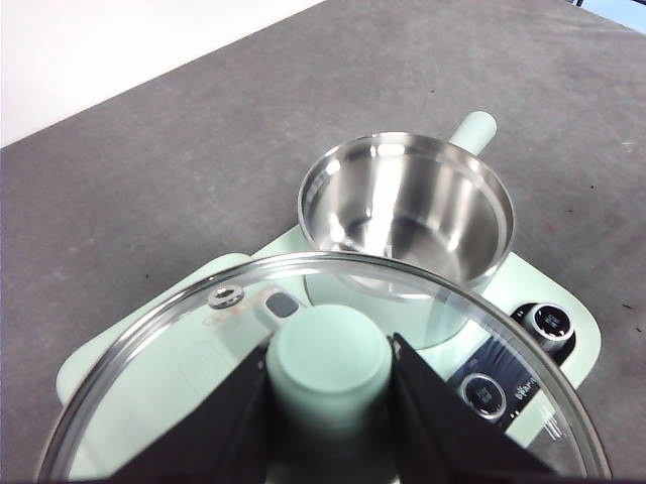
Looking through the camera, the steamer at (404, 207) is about 410mm away.
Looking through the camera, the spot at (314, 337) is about 110mm away.
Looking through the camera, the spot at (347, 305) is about 190mm away.
